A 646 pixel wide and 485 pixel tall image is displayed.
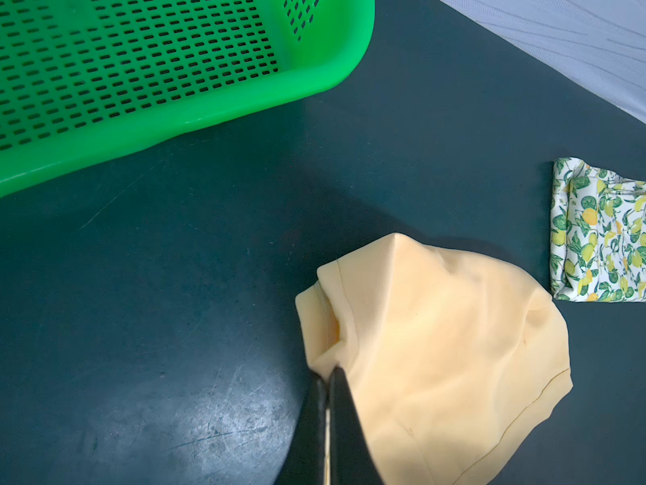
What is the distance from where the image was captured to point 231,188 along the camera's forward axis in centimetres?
24.4

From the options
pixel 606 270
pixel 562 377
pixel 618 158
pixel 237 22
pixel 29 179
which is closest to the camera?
pixel 29 179

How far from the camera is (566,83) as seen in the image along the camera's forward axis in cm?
39.5

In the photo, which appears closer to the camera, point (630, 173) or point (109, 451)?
point (109, 451)

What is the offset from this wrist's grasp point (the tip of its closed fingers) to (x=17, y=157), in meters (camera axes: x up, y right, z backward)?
(0.086, -0.143, -0.031)

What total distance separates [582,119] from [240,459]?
23.96 inches

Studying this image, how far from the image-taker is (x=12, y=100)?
0.190 meters

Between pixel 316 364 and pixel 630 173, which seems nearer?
pixel 316 364

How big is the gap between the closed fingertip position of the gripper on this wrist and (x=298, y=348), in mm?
177

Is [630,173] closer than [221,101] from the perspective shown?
No

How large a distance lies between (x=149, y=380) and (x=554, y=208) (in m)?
0.507

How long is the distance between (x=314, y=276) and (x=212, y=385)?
125 millimetres

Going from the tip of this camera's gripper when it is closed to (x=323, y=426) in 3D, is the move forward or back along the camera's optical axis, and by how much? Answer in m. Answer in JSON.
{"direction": "back", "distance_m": 0.024}

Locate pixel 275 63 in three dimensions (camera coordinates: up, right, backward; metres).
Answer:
(0.156, -0.045, -0.249)

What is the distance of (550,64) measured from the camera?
0.384m

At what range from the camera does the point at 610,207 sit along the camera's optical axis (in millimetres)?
373

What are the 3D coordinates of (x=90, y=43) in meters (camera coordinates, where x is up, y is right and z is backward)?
(0.143, -0.178, -0.204)

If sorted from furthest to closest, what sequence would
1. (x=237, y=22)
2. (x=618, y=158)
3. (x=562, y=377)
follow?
(x=618, y=158) > (x=562, y=377) > (x=237, y=22)

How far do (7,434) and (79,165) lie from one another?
0.661ft

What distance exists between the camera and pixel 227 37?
236 millimetres

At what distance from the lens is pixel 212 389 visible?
241 mm

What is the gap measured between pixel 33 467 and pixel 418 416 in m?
0.294

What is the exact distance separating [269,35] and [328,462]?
11.58 inches

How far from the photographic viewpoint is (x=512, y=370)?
0.900ft

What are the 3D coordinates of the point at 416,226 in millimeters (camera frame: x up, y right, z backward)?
(17, 106, -307)

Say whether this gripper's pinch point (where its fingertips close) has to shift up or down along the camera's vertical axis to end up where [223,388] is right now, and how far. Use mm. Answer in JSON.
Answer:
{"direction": "down", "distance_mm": 72}

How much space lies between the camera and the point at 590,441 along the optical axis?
0.412 metres
